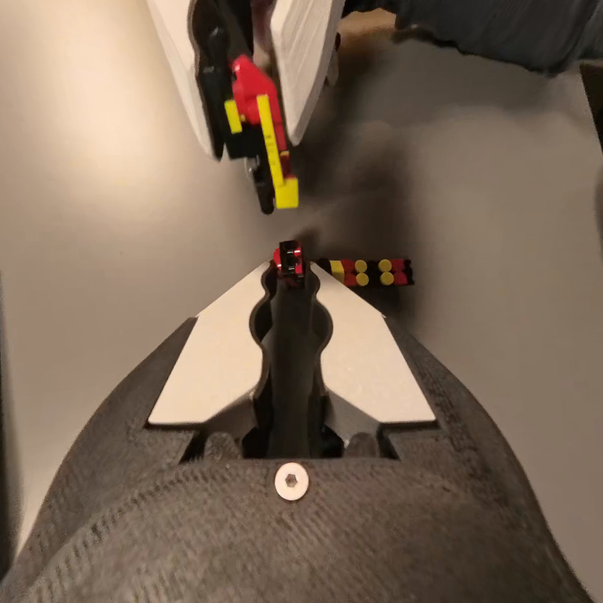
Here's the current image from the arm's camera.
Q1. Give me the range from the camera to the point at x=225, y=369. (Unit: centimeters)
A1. 7.7 cm

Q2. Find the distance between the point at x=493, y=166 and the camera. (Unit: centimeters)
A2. 22.2 cm

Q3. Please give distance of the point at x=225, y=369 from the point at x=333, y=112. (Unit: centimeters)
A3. 20.1 cm

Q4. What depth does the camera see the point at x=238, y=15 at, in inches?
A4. 4.3 in

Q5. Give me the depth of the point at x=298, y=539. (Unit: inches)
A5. 1.8 in

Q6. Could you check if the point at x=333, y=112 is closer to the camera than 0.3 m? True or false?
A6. True

